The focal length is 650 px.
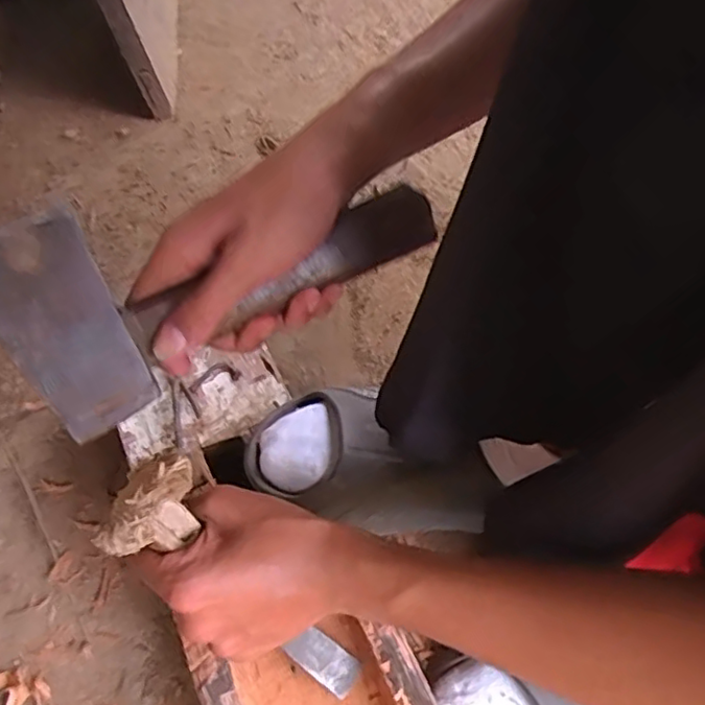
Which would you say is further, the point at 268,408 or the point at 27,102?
the point at 27,102

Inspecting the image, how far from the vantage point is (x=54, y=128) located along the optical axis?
0.793m

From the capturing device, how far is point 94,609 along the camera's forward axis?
1.545ft

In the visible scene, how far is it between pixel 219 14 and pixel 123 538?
2.961 ft

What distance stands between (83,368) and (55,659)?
0.258 m

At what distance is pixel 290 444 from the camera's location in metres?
0.460

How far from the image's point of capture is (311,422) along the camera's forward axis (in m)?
0.480

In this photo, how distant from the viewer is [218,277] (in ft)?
1.043

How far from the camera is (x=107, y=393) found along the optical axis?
32.9cm

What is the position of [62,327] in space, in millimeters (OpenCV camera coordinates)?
(-146, -13, 318)

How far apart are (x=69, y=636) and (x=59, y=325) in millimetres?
272

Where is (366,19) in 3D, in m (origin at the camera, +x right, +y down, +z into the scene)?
(0.017, -0.498, 1.002)

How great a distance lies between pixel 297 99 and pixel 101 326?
65.6 centimetres

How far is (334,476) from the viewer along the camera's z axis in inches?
17.68

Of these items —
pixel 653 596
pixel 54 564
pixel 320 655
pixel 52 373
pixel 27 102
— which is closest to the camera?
pixel 653 596

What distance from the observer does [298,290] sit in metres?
0.350

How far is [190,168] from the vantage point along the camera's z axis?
779mm

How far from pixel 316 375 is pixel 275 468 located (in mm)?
177

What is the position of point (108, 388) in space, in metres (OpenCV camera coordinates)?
(-0.128, 0.019, 0.329)

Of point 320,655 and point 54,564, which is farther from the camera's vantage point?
point 54,564

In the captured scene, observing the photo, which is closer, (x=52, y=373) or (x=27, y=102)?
(x=52, y=373)

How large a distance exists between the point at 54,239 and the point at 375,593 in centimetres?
24.0

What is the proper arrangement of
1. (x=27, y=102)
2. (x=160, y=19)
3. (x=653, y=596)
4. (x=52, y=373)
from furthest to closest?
(x=160, y=19) → (x=27, y=102) → (x=52, y=373) → (x=653, y=596)
